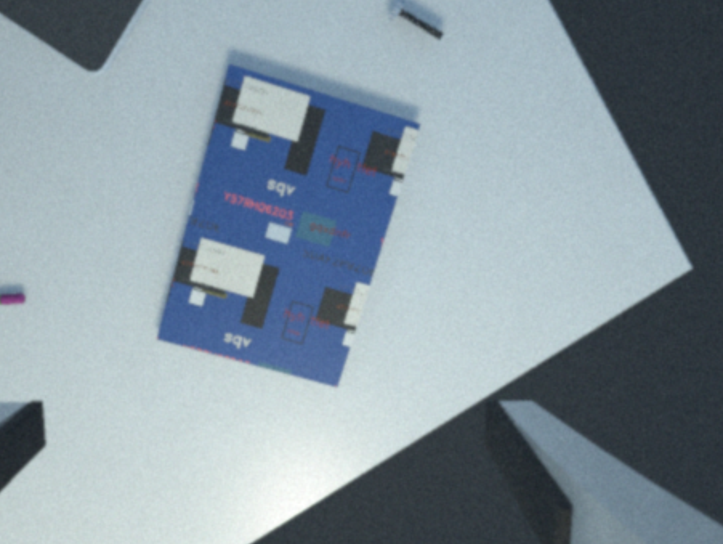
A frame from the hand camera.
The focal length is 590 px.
From where this photo was taken, how far away is the bolt at x=414, y=20?
=> About 14.9 inches.
How far is the book at x=286, y=227 from me, looking through this camera?
=> About 15.6 inches.
Depth estimate for the spot at x=82, y=538, please.
=> About 17.1 inches.
Which object lies further away from the lens, the spot at x=316, y=342 or the spot at x=680, y=464?
=> The spot at x=680, y=464.
